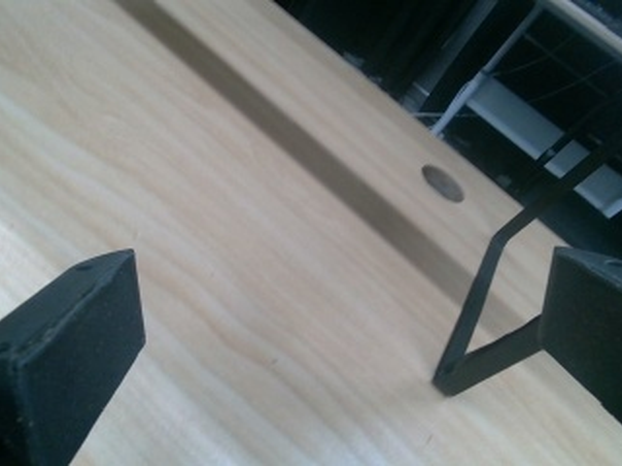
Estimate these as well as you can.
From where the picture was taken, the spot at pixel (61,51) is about 21.7 centimeters away.
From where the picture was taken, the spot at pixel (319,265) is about 20.4 centimeters away.
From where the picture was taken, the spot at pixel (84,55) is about 22.4 centimeters away.
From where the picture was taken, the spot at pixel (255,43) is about 32.9 centimeters away.
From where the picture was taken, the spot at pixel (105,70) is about 22.5 centimeters away.
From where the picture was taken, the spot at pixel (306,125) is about 28.4 centimeters away.
